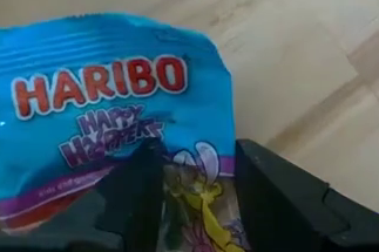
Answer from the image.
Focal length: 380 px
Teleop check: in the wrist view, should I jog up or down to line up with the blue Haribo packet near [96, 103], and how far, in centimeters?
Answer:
up: 1.9
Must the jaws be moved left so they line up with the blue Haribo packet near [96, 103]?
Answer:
Yes.
